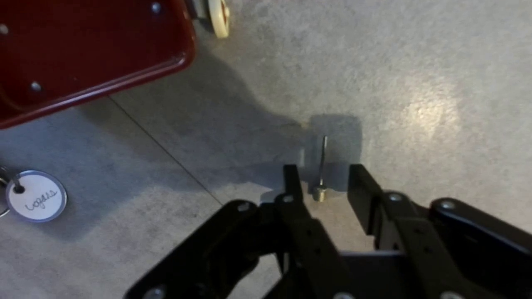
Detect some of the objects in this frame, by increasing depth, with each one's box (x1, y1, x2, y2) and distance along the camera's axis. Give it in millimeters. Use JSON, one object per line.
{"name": "red toy wagon", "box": [0, 0, 229, 128], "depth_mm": 130}
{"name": "metal inflation needle", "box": [313, 135, 328, 202], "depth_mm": 178}
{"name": "round white key tag", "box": [6, 170, 67, 222], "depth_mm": 182}

